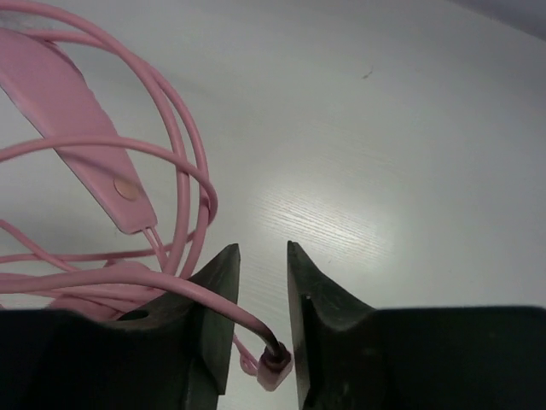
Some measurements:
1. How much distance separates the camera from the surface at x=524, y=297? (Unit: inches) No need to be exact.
Approximately 17 inches.
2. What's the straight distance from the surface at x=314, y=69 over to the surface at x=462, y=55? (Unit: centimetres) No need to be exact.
I get 24 centimetres.
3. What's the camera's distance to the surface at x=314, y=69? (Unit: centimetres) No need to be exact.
Close to 46 centimetres.
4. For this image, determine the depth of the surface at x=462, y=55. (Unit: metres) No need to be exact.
Somewhere near 0.51 metres.
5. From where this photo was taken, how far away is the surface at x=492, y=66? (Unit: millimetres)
The depth is 508 millimetres.
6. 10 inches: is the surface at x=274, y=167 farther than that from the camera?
Yes
